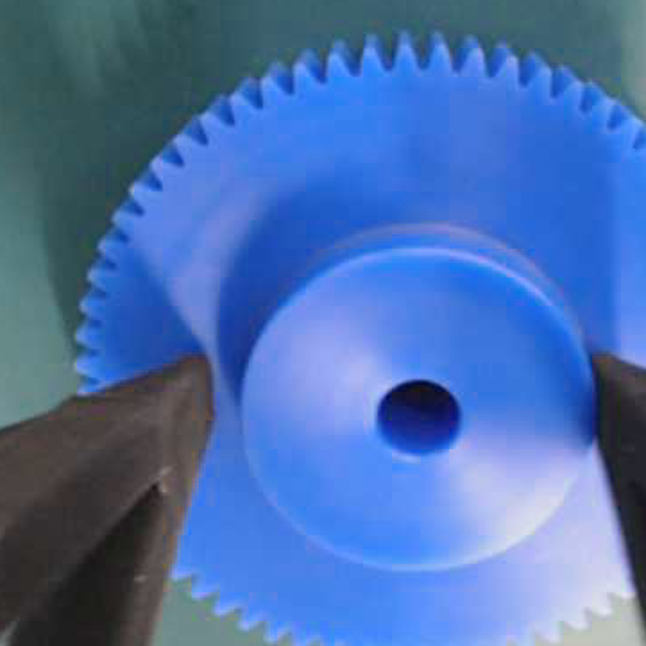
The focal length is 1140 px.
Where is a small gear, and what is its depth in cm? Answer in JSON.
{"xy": [399, 240], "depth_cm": 15.8}
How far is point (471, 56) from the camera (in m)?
0.157
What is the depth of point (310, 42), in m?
0.170
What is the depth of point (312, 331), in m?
0.160
